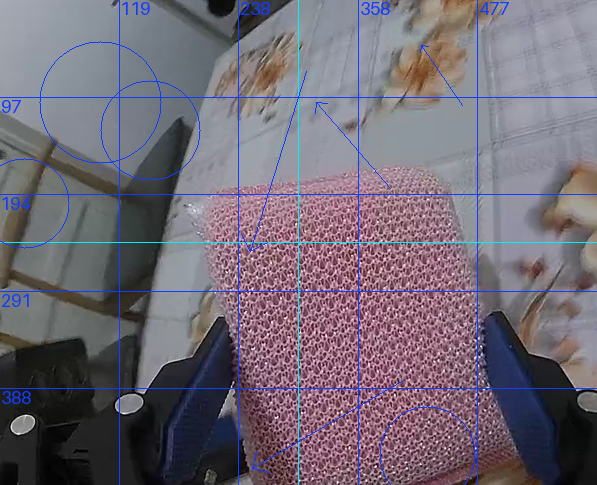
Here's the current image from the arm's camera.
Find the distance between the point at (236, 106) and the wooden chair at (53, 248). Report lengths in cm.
136.6 cm
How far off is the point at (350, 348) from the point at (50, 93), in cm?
154.6 cm
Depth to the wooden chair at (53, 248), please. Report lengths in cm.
146.5 cm
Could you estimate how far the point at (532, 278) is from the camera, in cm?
15.9 cm
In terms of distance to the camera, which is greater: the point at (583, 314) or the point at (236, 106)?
The point at (236, 106)
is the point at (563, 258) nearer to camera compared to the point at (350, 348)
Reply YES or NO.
NO
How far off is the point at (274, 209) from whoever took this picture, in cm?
11.8 cm
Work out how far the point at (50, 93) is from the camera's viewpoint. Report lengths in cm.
120.8 cm
